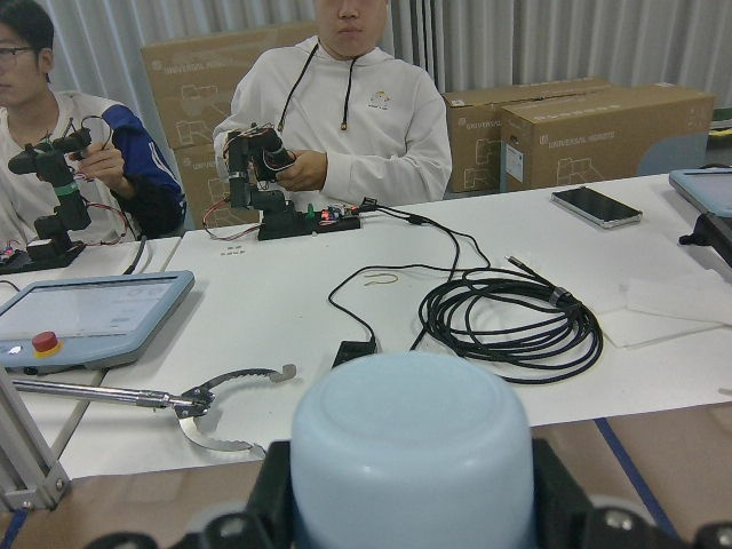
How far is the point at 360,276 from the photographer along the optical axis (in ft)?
2.797

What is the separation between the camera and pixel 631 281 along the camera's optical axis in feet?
2.472

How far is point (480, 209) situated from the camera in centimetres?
102.2

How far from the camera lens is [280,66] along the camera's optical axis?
1.289 metres

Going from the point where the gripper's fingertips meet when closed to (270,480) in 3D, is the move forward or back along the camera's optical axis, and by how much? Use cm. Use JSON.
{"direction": "back", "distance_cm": 3.1}

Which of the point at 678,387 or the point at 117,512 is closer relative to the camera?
the point at 117,512

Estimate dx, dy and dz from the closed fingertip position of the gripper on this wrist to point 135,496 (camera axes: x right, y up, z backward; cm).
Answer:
(-20.0, -12.2, -26.9)

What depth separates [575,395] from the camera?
581mm

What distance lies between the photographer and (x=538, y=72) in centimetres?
307.6

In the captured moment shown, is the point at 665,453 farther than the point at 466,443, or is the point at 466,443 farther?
the point at 665,453

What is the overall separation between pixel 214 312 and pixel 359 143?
1.994ft

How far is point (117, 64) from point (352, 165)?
234.0 centimetres

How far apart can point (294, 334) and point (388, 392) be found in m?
0.615

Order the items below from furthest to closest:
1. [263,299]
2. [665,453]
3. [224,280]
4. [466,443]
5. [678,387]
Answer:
[224,280] > [263,299] > [678,387] > [665,453] > [466,443]

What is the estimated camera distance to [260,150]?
103.3cm

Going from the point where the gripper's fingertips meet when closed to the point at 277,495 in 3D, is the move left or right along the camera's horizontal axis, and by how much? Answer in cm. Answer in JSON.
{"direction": "left", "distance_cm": 3.3}

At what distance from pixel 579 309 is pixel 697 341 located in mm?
137

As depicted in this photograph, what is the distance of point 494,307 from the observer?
28.84 inches

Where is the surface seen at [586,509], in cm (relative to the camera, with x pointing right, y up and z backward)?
(4.7, -5.1, -11.4)

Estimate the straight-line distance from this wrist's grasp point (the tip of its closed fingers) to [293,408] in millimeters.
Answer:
469

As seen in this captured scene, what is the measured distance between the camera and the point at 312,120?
1248 millimetres

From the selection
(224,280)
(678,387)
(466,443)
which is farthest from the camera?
(224,280)

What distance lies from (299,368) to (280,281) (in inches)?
9.03

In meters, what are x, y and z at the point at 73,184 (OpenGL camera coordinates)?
(-0.545, 0.166, -0.982)

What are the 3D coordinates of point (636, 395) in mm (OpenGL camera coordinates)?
(289, -130, -572)

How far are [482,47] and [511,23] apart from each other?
0.199 m

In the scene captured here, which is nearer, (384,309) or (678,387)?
(678,387)
